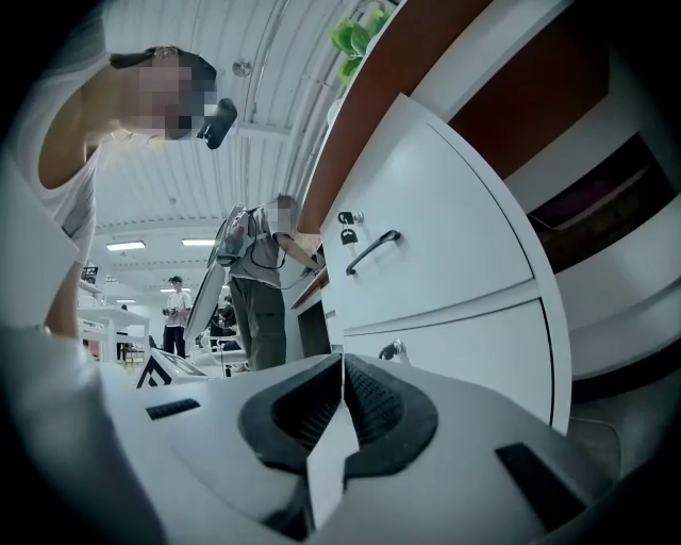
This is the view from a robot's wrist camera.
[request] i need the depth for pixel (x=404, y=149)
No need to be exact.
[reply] 15 cm
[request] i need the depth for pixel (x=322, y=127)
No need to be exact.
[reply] 141 cm
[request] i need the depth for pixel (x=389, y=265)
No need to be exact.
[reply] 19 cm
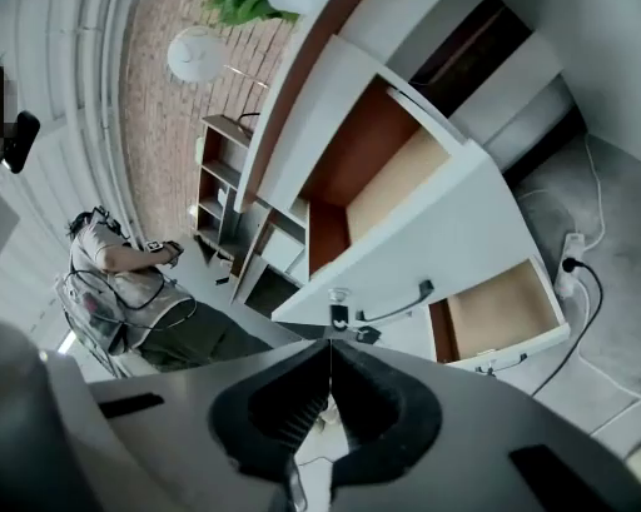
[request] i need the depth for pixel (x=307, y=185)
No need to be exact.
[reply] 41 cm
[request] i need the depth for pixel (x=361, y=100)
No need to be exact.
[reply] 25 cm
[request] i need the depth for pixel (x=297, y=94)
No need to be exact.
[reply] 22 cm
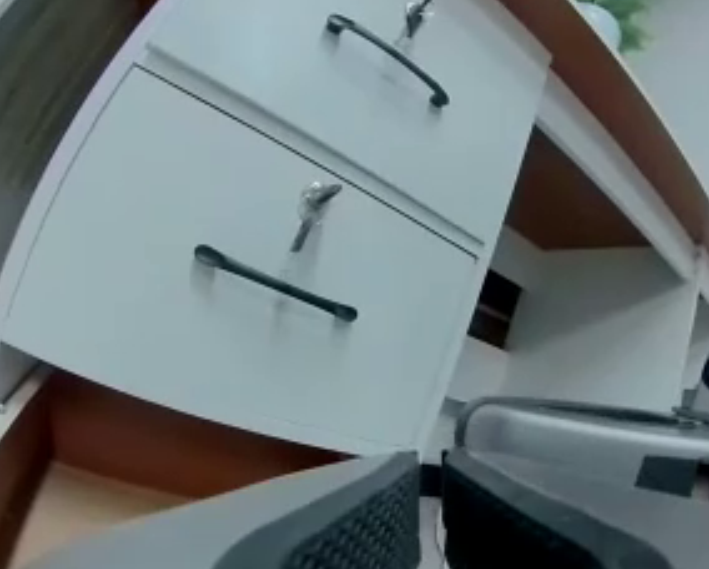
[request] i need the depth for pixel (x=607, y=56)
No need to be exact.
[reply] 31 cm
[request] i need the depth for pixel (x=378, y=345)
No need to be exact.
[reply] 29 cm
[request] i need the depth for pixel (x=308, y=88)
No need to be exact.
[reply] 25 cm
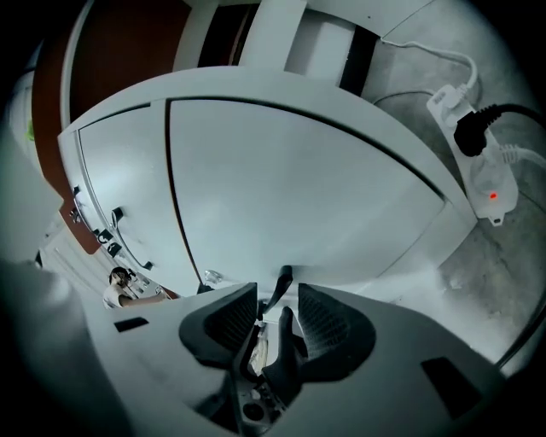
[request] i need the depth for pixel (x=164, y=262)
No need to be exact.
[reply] 13 cm
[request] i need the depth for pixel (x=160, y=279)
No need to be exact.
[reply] 18 cm
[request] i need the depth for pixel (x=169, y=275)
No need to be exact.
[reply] 15 cm
